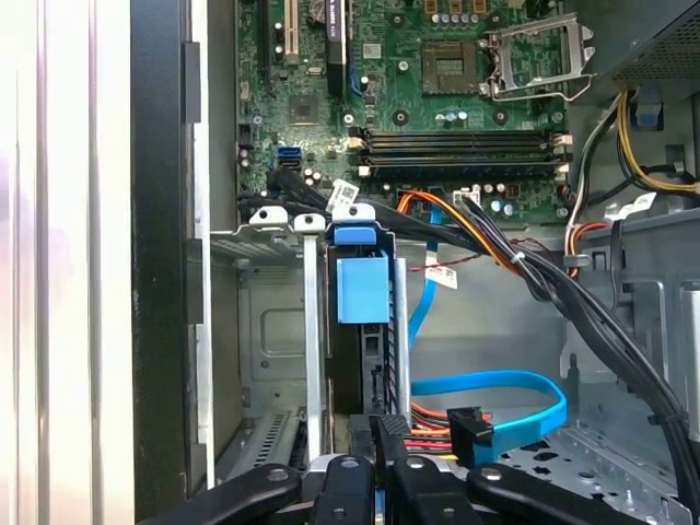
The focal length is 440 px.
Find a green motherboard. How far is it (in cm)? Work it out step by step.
Position in the image: (417, 71)
Edge pixels: (238, 112), (563, 112)
Size in the image = 563 − 238 = 325 px
Real size ≈ 24.2 cm
Distance = focal length × real size / size in the image = 440 × 24.2 / 325 = 32.8 cm
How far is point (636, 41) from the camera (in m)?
0.26
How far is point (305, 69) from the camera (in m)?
0.32
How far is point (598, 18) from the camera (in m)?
0.29
